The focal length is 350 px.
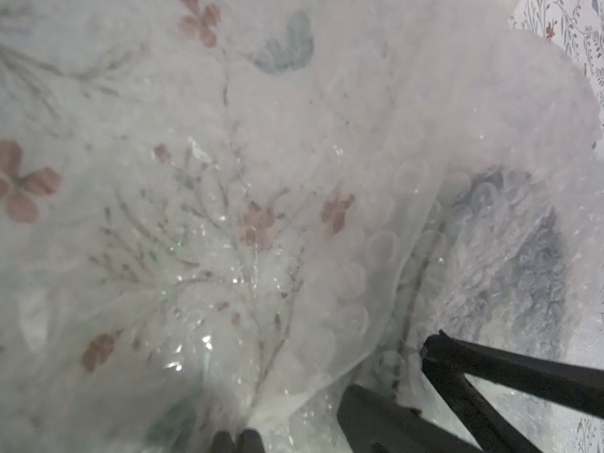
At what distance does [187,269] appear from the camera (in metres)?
0.082

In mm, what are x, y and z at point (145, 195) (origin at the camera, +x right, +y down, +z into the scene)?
(-35, -6, 74)

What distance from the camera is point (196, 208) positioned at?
83mm

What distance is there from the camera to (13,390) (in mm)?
56

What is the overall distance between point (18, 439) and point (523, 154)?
0.217 m

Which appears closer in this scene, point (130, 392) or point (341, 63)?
point (130, 392)

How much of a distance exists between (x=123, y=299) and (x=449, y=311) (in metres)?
0.124

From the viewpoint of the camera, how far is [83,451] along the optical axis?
6.5cm

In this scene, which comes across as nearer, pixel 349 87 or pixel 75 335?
pixel 75 335

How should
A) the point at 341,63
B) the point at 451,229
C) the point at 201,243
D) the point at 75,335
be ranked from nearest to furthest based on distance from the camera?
the point at 75,335 → the point at 201,243 → the point at 341,63 → the point at 451,229

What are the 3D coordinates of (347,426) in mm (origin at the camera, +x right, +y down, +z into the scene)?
(14, 61, 115)

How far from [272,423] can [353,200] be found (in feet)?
0.230

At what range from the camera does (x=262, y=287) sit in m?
0.098

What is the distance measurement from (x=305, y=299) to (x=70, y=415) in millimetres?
67

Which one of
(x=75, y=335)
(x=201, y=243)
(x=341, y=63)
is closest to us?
(x=75, y=335)

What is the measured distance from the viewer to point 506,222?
172 mm

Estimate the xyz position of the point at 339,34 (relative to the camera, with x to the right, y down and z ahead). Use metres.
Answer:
(0.010, -0.054, 0.112)

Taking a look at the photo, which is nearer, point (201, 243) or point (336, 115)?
point (201, 243)

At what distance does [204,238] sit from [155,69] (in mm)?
37

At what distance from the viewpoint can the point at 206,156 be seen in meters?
0.085

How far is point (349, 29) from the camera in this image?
11.4 centimetres

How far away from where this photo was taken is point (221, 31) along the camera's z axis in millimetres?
86

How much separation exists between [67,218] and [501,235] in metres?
0.168
